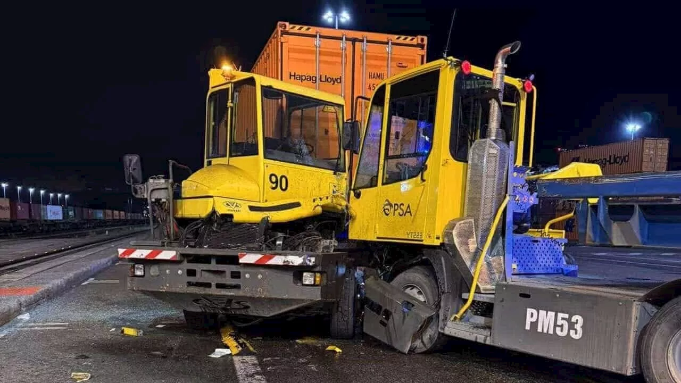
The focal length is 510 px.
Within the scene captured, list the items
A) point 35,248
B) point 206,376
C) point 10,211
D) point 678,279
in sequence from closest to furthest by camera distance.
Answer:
point 678,279 → point 206,376 → point 35,248 → point 10,211

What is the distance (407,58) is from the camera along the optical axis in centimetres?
882

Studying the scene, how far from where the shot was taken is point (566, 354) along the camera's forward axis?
158 inches

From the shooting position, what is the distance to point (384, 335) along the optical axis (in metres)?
5.60

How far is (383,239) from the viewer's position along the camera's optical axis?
5.69m

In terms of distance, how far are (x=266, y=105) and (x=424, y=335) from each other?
128 inches

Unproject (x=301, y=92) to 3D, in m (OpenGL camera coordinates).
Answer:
(-0.50, 1.29, -6.68)

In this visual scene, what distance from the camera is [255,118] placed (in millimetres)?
6238

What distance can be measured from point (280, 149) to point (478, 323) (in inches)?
123

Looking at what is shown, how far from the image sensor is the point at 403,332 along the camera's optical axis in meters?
5.36

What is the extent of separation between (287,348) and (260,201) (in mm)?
1712

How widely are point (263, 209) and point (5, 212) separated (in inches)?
1778

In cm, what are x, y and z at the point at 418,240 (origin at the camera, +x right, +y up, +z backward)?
(79, -50, -520)

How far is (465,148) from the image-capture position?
5.15m

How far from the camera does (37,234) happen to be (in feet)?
139

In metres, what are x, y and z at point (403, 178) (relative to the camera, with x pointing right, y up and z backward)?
(0.67, 0.13, -5.48)

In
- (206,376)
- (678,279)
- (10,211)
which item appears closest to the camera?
(678,279)

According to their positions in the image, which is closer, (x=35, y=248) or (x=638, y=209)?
(x=638, y=209)

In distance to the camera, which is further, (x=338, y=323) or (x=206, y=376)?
(x=338, y=323)

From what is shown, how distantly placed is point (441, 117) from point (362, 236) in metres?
1.73

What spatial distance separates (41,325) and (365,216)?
4.55 meters

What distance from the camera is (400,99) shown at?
564 cm

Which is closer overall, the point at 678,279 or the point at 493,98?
the point at 678,279
